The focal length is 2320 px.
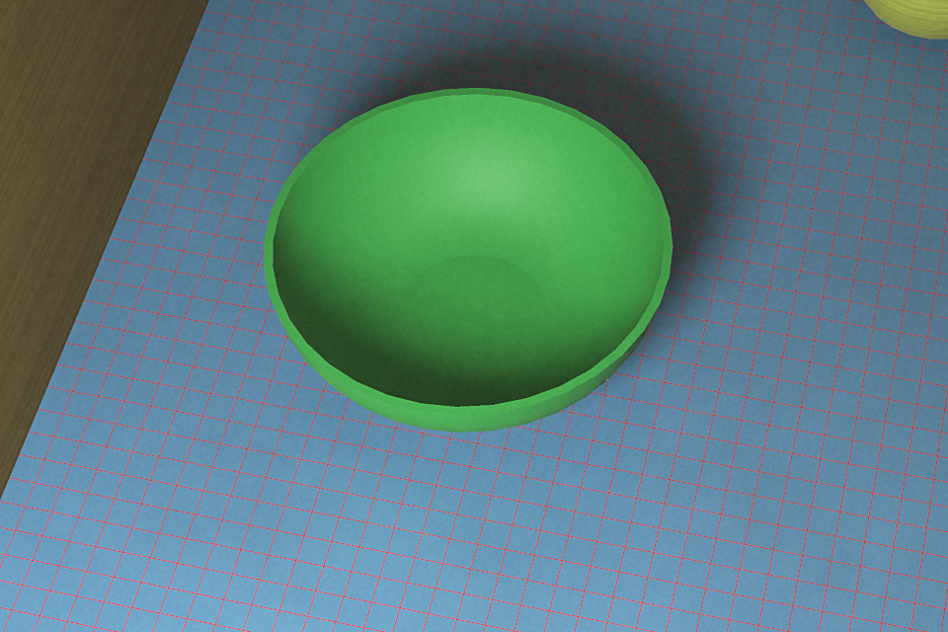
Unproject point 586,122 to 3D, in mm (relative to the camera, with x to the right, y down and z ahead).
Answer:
(39, -66, 798)

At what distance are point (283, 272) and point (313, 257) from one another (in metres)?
0.02

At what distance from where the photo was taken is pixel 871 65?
87.0cm

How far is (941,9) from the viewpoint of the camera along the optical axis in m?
0.84

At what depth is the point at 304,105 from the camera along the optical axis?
34.22 inches

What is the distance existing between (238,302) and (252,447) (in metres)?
0.06

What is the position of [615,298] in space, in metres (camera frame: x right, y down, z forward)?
(0.049, -0.006, 0.794)

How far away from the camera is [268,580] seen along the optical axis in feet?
2.47

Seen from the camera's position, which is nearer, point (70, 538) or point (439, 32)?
point (70, 538)

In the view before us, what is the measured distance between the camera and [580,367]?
2.567 feet

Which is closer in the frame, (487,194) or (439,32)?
(487,194)

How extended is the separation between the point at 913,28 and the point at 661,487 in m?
0.21

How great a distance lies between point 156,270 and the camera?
0.83 metres

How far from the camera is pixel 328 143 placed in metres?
0.80

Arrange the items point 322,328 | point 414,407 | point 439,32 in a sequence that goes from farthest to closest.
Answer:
point 439,32 > point 322,328 > point 414,407

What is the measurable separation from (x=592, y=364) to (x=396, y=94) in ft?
0.50

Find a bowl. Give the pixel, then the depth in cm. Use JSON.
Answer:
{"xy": [468, 258], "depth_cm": 82.0}

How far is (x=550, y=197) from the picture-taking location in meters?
0.82
